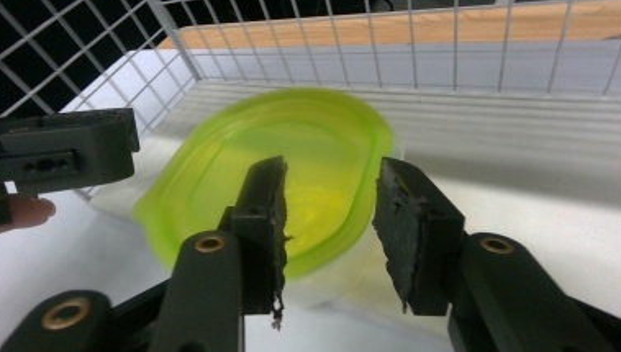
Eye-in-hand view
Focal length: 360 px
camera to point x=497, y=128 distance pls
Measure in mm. 206
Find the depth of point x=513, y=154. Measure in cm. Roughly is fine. 19
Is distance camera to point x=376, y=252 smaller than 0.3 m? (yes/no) Yes
